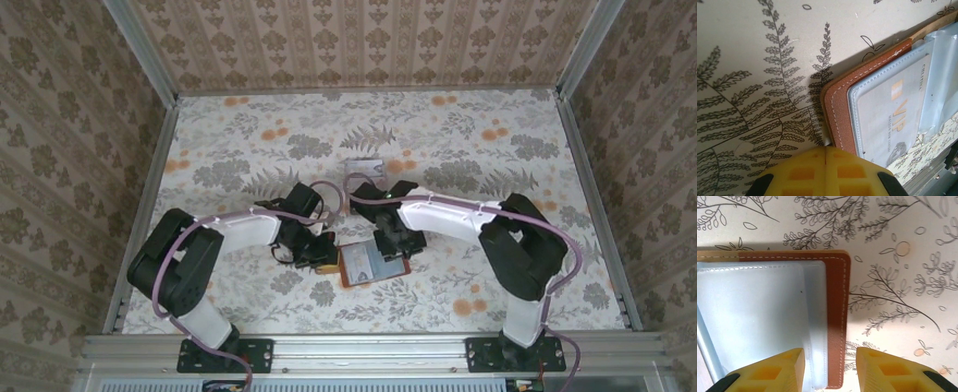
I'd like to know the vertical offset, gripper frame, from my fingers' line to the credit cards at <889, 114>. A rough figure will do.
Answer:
up by 2 centimeters
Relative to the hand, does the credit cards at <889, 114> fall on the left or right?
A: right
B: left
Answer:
A
